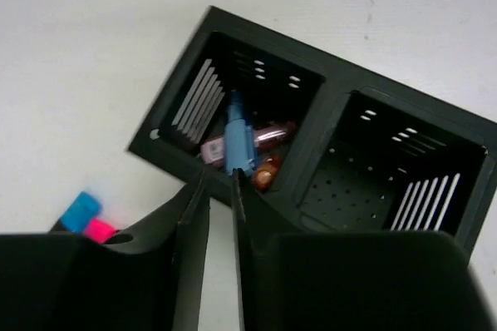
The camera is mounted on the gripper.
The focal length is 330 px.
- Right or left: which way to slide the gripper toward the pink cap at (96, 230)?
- left
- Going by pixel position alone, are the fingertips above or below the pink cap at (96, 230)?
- above
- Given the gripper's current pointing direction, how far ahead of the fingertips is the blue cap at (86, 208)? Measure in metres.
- 0.062m
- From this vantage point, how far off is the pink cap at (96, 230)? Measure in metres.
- 0.300m
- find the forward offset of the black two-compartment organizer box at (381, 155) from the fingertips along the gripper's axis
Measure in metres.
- 0.072m
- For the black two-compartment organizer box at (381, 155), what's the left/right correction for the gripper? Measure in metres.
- right by 0.125m
